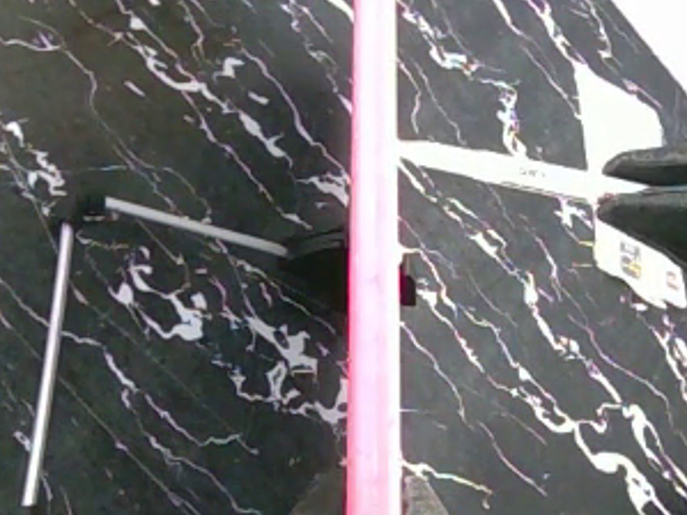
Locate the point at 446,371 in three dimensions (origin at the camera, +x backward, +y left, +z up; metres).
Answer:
(-0.499, -0.053, -0.058)

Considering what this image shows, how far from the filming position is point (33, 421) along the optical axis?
361 mm

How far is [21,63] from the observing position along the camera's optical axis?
437 mm

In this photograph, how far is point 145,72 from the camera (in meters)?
0.477

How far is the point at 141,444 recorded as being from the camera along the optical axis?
1.254 feet

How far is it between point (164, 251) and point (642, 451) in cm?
30.3

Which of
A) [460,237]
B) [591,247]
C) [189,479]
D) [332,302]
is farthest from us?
[591,247]

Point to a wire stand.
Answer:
[49,364]

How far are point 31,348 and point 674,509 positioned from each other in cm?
37.3

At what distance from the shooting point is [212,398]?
411 mm

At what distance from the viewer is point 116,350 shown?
0.396 m

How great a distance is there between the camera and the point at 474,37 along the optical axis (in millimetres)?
659

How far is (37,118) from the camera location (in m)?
0.428

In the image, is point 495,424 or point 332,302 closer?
point 332,302

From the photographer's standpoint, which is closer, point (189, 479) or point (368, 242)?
point (368, 242)

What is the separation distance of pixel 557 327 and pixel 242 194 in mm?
205

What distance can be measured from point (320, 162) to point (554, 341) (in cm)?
16.8

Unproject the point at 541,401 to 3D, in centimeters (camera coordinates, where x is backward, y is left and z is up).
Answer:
(-53.0, -10.7, -7.8)
